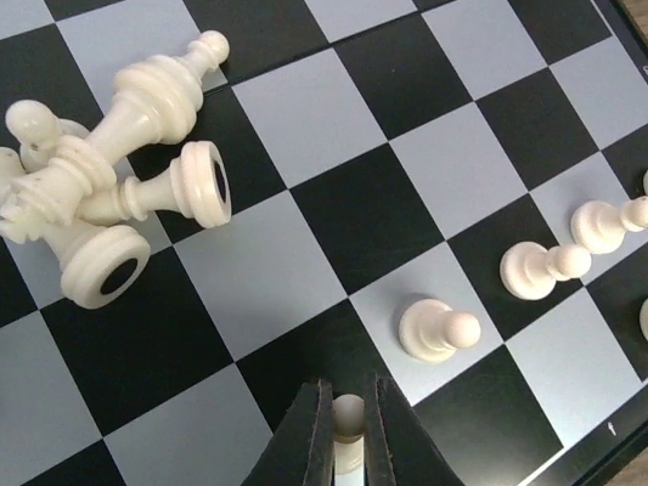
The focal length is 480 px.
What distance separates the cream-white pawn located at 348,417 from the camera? Around 93 millimeters.
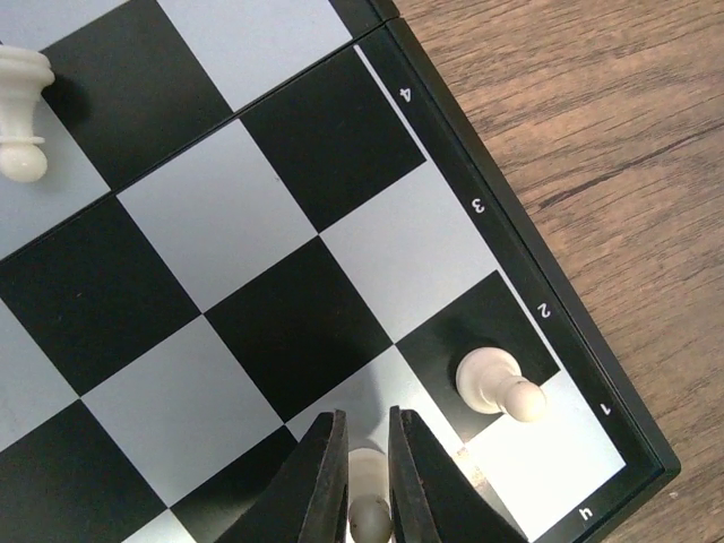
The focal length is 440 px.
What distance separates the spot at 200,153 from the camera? Around 98 millimeters.
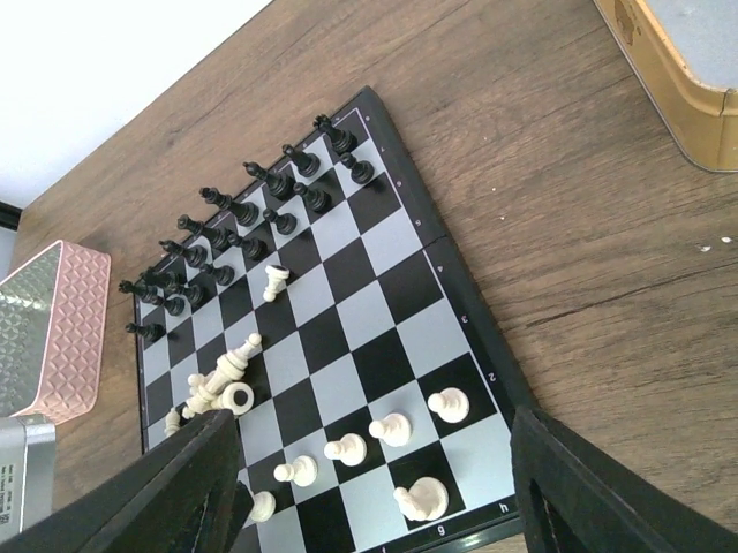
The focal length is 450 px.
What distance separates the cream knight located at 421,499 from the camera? Around 194 millimeters.
